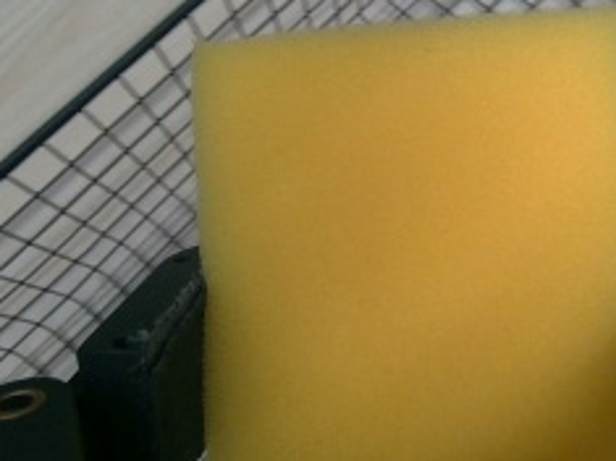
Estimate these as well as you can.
**Locate the sponge and estimate the distance from the camera (mm).**
(441, 305), 79 millimetres

**How far is the point at (512, 66) from where the picture was taken? Reply in plain English.**
Estimated at 83 millimetres.

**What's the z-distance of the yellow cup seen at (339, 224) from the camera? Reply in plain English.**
The camera can't see the yellow cup from here.

